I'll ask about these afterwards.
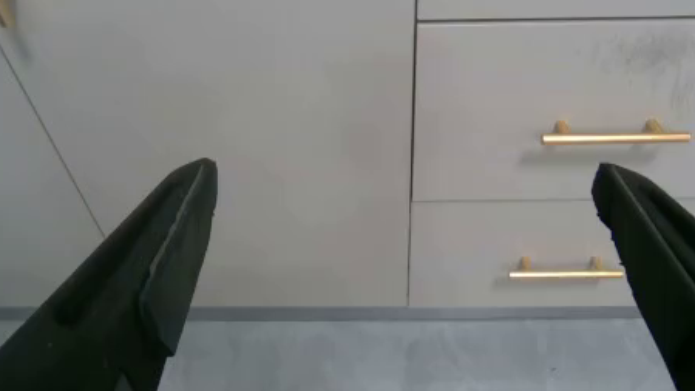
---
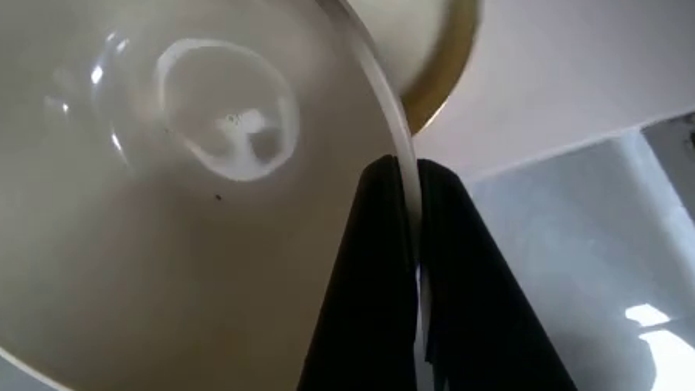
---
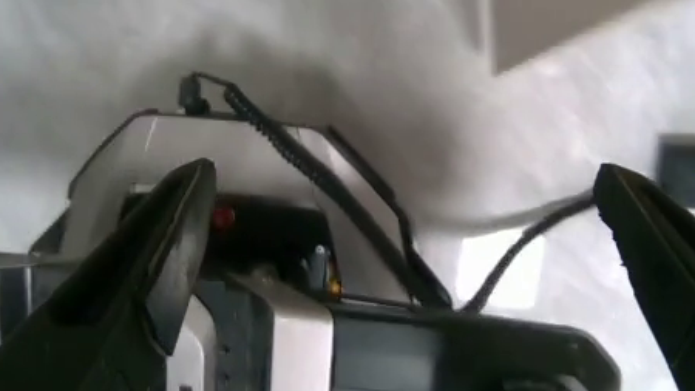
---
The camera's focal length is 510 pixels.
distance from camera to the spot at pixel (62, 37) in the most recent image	846 mm
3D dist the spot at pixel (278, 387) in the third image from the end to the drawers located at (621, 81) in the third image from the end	564 mm
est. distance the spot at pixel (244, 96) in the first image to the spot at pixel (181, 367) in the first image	419 mm
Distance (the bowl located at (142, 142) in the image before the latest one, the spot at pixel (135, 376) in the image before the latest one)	87 mm
